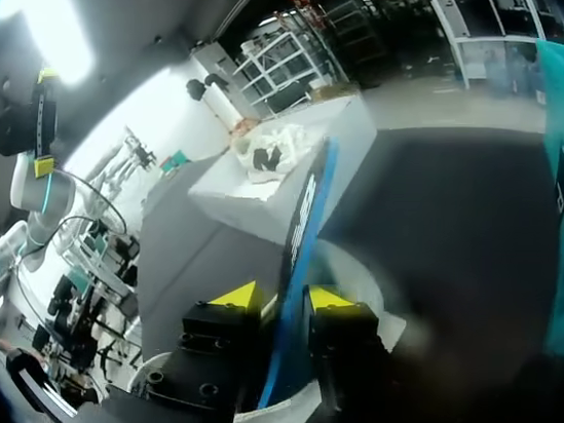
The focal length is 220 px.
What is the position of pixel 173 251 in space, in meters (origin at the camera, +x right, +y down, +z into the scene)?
(-0.338, 0.124, 0.609)

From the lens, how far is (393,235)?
229mm

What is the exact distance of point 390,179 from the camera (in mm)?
291

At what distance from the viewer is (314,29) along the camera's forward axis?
7.530ft

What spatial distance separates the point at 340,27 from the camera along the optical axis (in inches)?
123.62

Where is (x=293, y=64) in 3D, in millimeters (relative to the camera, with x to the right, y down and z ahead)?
(197, -2649, 3262)

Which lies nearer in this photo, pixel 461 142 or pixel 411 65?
pixel 461 142

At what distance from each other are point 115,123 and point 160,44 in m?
2.036

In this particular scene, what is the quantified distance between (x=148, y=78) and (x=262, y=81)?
2517mm

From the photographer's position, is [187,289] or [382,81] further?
[382,81]

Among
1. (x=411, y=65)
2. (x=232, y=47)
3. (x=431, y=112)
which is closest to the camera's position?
(x=431, y=112)

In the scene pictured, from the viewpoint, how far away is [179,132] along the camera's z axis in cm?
392.1

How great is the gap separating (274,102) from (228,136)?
3141 millimetres

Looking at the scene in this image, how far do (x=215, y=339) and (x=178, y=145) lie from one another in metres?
4.633

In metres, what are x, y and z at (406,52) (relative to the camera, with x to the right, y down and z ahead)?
(2.269, -2.877, 2.673)

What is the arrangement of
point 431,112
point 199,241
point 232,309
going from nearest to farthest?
point 232,309 < point 199,241 < point 431,112

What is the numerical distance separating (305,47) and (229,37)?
2613 mm

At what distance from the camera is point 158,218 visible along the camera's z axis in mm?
1088

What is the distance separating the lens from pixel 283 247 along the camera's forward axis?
0.330 m

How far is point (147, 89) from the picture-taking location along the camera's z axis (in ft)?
11.070

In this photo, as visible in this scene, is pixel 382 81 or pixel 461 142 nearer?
pixel 461 142

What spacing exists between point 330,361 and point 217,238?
0.455m

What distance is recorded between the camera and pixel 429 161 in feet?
0.857
